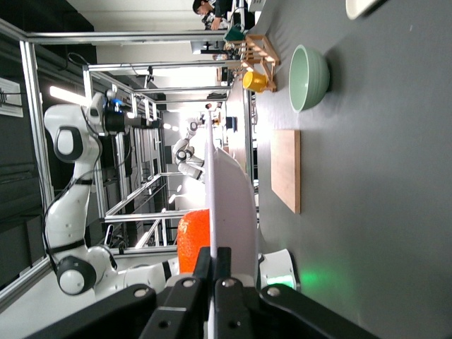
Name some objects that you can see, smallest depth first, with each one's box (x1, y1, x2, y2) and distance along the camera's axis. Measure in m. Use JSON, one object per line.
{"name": "white dish", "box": [204, 112, 258, 282], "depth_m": 0.185}
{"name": "orange object", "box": [177, 209, 210, 273], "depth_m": 0.205}
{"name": "green bowl", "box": [289, 44, 330, 112], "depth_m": 0.510}
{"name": "wooden board", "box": [270, 130, 301, 213], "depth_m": 0.860}
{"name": "yellow mug", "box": [243, 71, 267, 93], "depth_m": 1.003}
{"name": "wooden rack", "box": [229, 34, 280, 92], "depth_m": 1.067}

